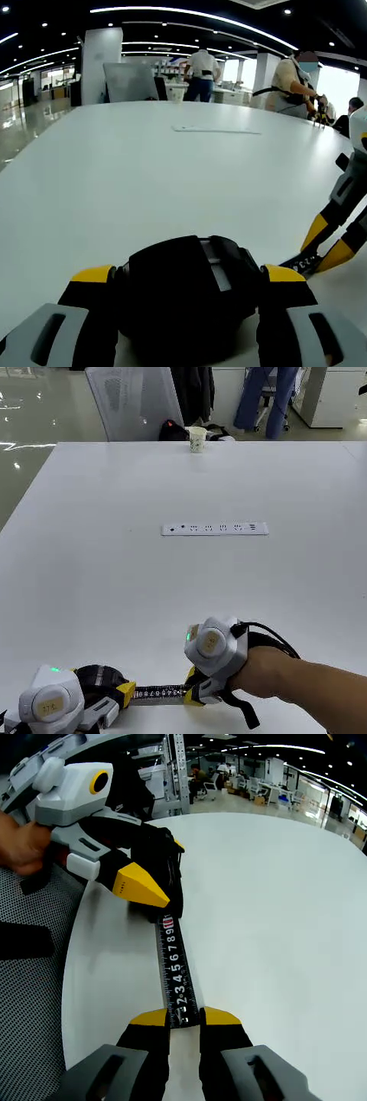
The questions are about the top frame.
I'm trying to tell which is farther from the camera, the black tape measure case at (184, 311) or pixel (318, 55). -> pixel (318, 55)
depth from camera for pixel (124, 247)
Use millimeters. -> 181
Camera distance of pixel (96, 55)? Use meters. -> 2.840
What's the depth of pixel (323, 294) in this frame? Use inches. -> 4.9
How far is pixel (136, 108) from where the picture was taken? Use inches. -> 31.2
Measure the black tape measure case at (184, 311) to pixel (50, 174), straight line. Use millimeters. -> 348
